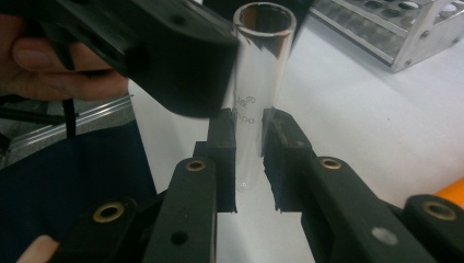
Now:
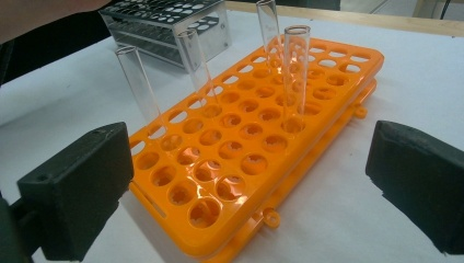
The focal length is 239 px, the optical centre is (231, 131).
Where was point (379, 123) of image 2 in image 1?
on the gripper
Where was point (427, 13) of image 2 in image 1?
out of view
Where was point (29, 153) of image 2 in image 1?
[178, 127]
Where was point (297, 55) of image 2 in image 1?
out of view
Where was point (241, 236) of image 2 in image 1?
out of view
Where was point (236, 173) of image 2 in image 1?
out of view
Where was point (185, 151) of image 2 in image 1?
out of view
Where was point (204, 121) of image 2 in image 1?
out of view
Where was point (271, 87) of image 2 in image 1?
out of view
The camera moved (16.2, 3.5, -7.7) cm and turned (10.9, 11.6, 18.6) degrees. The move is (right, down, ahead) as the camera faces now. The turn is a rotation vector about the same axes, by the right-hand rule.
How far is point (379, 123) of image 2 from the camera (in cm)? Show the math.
Match in image 1: it moves with the camera, so can't triangulate
Depth by eye ≈ 7.9 cm
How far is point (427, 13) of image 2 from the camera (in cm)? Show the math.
Match in image 1: out of view, so can't triangulate
Depth by eye ≈ 123.4 cm
